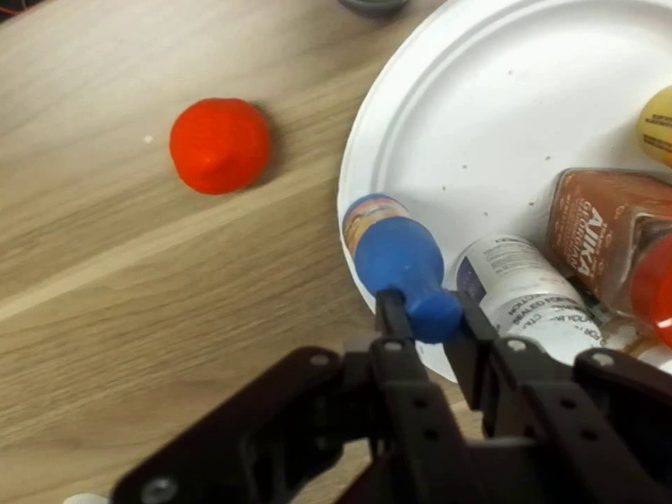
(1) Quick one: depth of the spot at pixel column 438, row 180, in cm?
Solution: Estimated at 26.1 centimetres.
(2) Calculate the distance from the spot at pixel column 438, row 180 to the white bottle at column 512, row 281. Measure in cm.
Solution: Just about 7.0 centimetres.
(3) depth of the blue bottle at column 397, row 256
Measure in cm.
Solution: Somewhere near 17.4 centimetres.
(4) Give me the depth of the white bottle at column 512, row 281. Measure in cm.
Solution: 21.4 centimetres from the camera.
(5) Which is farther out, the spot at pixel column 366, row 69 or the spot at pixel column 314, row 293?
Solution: The spot at pixel column 314, row 293, it's more distant.
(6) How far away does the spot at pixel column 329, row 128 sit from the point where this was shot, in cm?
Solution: I'd estimate 25.4 centimetres.
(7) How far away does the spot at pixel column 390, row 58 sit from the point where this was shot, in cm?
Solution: Roughly 22.8 centimetres.
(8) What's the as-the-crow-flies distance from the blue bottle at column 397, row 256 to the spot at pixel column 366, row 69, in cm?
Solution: About 11.3 centimetres, straight-line.
